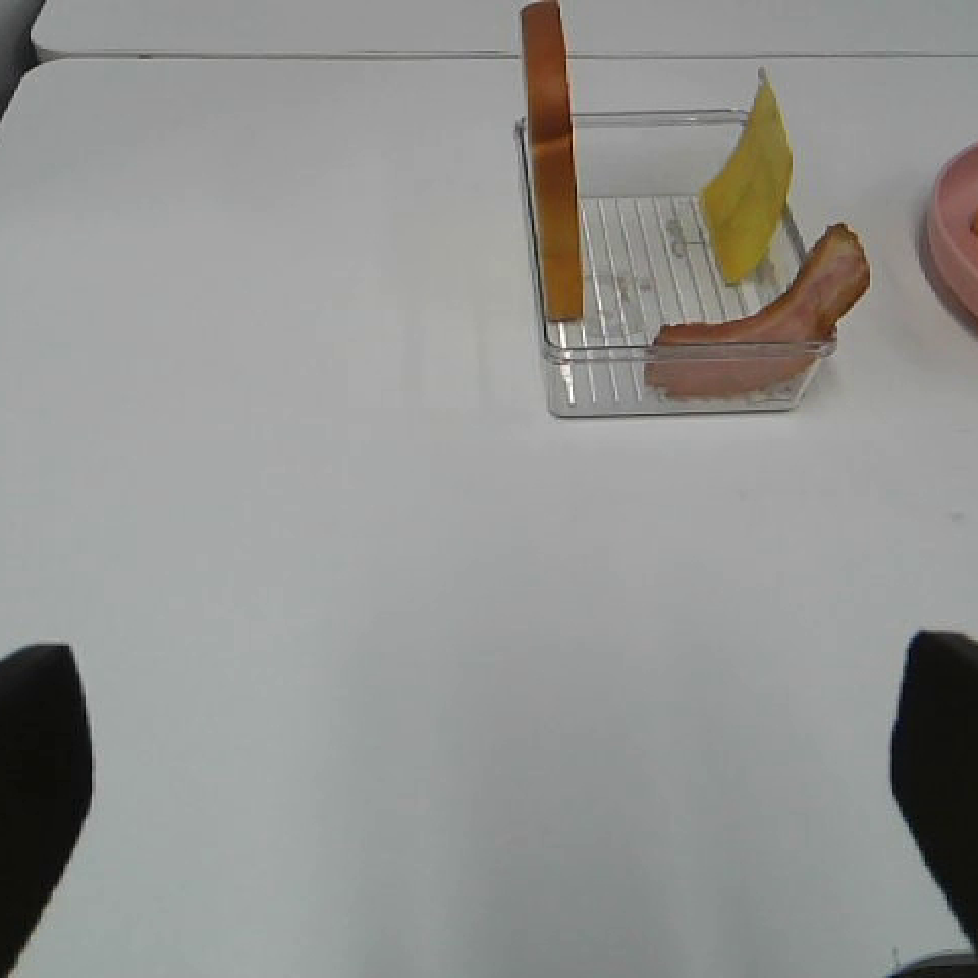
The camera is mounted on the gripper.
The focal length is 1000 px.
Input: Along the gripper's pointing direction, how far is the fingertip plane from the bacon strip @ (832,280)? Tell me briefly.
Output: About 34.4 centimeters.
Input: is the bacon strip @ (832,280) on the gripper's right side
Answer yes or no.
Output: Yes.
